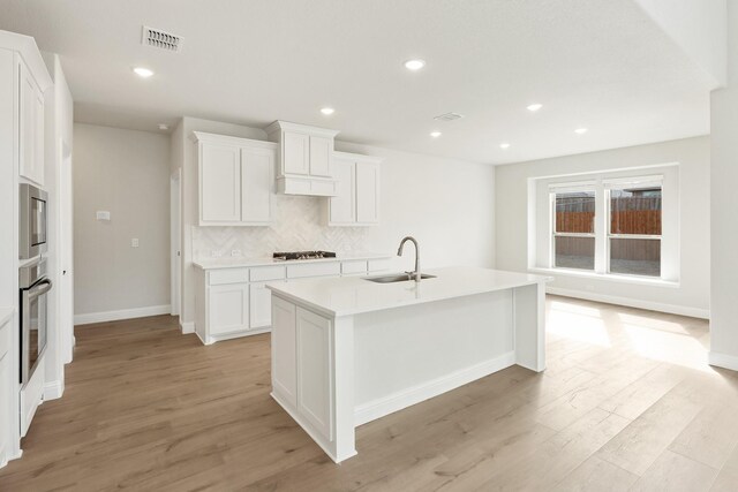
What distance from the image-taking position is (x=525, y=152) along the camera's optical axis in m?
6.69

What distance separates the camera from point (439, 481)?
196 centimetres

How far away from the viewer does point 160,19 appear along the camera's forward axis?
246 centimetres

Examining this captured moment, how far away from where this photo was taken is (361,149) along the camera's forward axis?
242 inches

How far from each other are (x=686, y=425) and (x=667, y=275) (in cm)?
442

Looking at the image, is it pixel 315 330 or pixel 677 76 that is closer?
pixel 315 330

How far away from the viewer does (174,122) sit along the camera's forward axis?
15.8 ft

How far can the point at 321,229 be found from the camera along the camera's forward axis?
568cm

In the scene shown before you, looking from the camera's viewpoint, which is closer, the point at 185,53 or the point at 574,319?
the point at 185,53

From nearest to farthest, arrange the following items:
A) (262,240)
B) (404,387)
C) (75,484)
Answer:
(75,484) < (404,387) < (262,240)

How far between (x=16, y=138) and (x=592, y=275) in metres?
7.53

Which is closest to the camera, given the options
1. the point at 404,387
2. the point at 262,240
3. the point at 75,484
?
the point at 75,484

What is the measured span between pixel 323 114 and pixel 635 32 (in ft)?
9.77

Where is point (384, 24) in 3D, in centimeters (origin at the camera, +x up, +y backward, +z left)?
(144, -250, -10)

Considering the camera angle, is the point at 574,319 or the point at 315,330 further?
the point at 574,319

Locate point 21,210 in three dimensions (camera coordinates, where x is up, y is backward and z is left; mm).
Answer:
(202, -2176, 1964)

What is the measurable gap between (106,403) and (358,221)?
12.1 feet

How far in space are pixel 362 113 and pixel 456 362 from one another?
114 inches

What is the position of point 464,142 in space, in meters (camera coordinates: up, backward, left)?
(1.60, -5.95, -1.47)

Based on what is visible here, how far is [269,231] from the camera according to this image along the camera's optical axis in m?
5.21

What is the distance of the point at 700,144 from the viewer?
5.39 metres

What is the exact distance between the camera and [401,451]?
223 centimetres

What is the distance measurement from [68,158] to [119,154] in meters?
1.54
